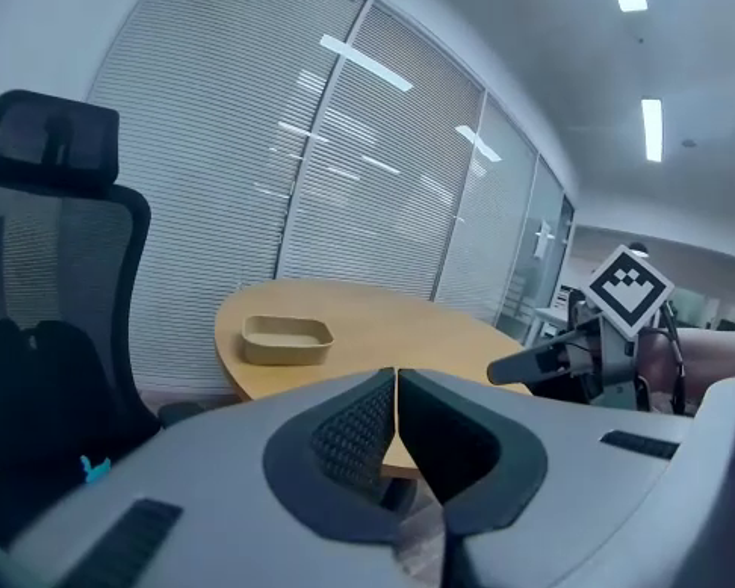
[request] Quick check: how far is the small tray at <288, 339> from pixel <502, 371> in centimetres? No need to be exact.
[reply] I'd say 47 centimeters.
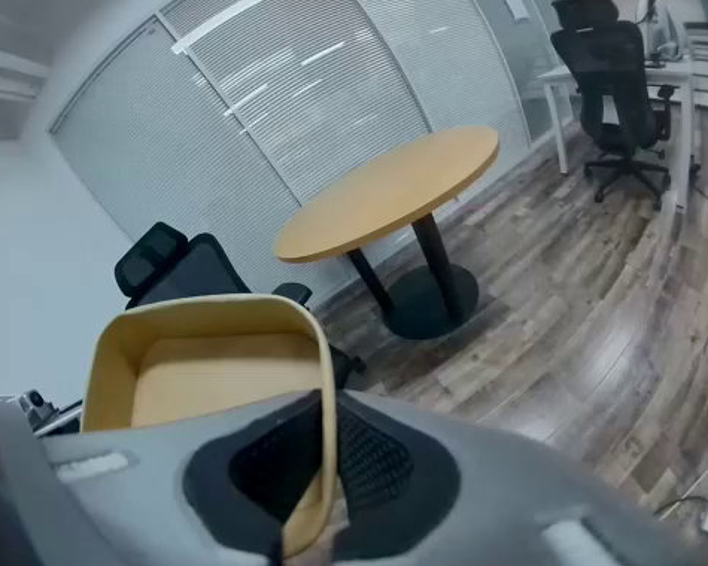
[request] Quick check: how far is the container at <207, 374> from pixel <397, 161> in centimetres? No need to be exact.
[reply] I'd say 113 centimeters.
